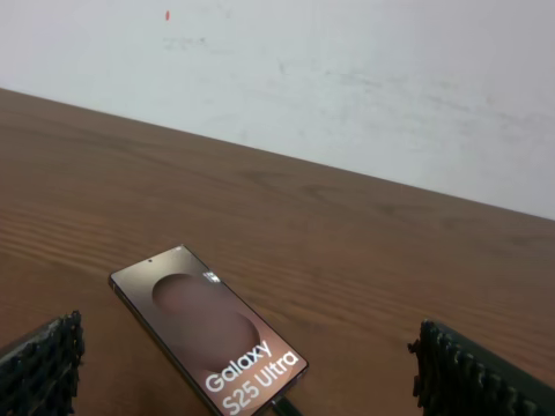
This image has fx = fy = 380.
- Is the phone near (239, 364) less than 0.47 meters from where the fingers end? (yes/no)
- yes
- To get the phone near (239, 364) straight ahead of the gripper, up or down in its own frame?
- down
